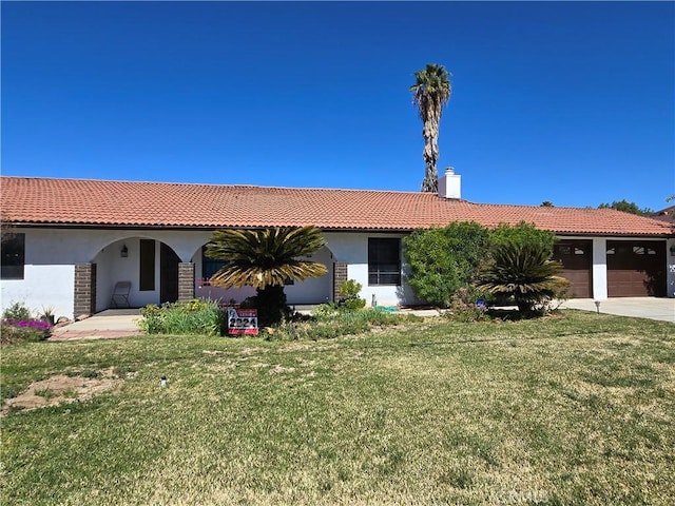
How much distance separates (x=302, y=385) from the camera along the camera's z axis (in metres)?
5.47

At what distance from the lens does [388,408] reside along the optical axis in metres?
4.61

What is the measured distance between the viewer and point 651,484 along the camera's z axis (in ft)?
10.2

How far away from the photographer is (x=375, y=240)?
15.2 meters

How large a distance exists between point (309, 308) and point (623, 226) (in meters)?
14.1

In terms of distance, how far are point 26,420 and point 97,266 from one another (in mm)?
10179

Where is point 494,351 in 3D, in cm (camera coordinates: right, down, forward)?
(276, 174, 736)

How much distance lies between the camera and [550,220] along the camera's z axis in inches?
708

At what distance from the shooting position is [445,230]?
46.3 feet

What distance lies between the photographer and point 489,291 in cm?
1105

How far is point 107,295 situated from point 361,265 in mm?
8780

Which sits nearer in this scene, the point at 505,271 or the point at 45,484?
the point at 45,484

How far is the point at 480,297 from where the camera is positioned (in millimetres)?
12984

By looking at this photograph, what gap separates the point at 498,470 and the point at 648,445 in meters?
1.56

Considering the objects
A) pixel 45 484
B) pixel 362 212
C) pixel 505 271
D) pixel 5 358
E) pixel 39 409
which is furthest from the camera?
pixel 362 212

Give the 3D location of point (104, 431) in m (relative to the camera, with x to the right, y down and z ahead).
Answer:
(-2.26, 1.74, 4.05)

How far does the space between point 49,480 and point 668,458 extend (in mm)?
4989

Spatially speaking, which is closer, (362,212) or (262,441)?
(262,441)

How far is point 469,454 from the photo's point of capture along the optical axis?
140 inches

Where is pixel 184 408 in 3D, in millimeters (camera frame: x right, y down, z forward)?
(-1716, 1740, 4660)

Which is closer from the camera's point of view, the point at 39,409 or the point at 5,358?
the point at 39,409

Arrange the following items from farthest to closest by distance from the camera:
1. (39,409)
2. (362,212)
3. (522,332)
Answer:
(362,212)
(522,332)
(39,409)

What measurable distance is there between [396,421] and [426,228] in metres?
11.2
